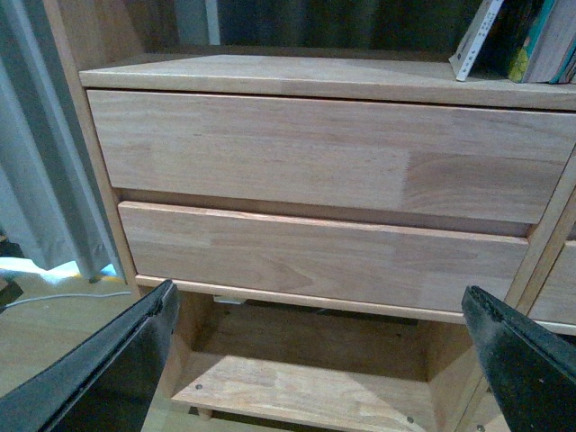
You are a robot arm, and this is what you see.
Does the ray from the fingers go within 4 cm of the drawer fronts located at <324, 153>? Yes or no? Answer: No.
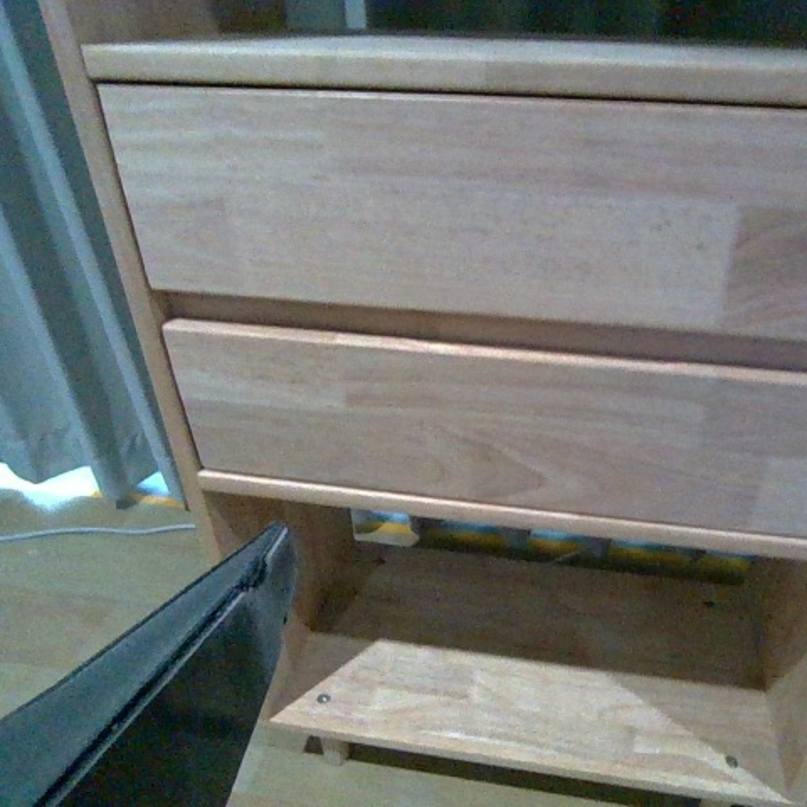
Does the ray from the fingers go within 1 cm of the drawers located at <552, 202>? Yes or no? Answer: No.
